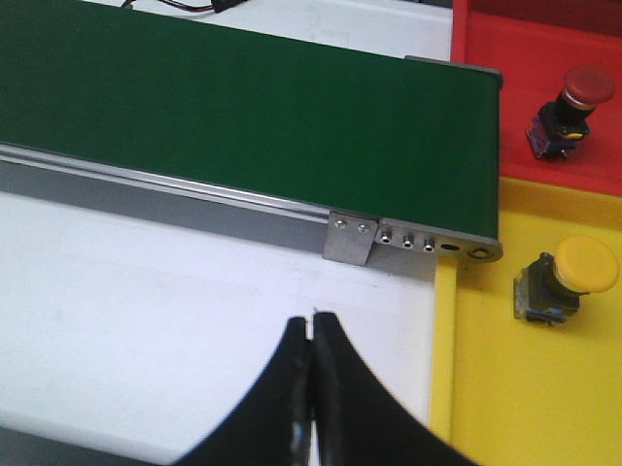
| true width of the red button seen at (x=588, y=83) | 36 millimetres |
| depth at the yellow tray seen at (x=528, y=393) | 327 millimetres |
